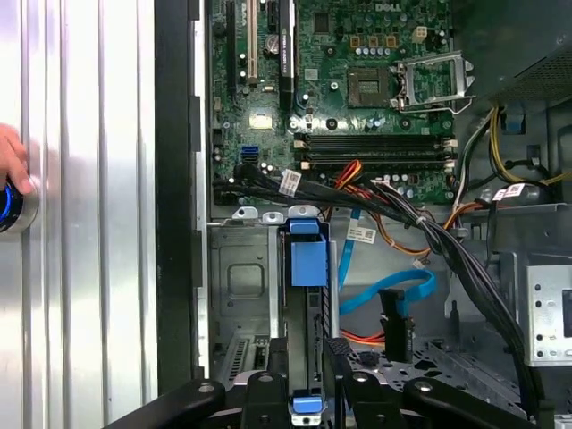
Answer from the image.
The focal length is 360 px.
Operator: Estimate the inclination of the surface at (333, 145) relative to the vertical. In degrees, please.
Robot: 79 deg
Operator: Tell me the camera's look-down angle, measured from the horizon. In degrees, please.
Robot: 88 deg
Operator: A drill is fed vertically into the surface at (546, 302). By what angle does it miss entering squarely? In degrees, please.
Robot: 1 deg
